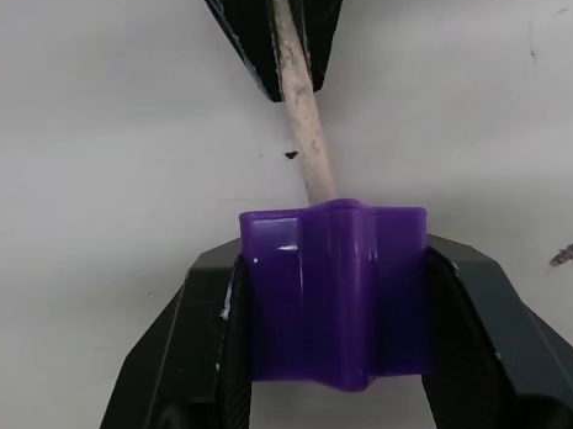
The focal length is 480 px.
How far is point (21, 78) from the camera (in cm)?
10.7
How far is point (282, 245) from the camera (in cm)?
8.1
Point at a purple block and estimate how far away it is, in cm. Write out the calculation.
Position in the image: (337, 266)
Edges: (332, 201), (336, 387)
Size in the image = √((336 − 332)² + (387 − 201)²) = 186 px
True size ≈ 2.9 cm
Depth = focal length × true size / size in the image = 480 × 2.9 / 186 = 7.5 cm
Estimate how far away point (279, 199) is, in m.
0.101
